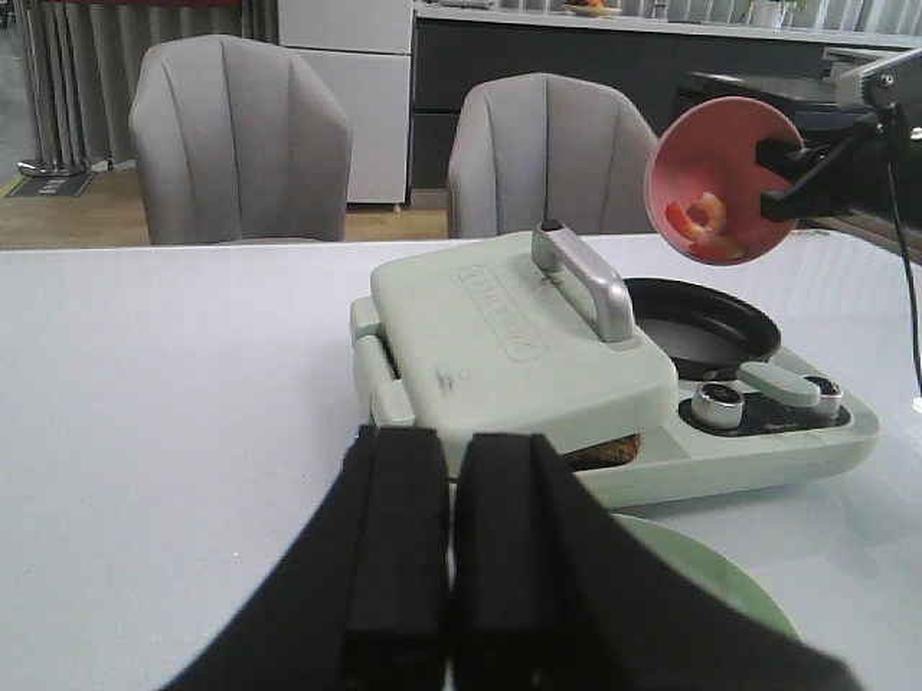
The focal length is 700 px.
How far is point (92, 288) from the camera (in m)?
0.76
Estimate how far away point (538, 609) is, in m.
0.08
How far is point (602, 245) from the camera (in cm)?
100.1
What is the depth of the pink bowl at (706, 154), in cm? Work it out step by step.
Actual span ≈ 13.0 cm
Opposite edges: (716, 264), (728, 97)
Span in pixels = sqrt((728 - 716)^2 + (264 - 97)^2) = 167 px
Distance from the camera = focal length * actual span / span in pixels = 700 * 13.0 / 167 = 54.5 cm
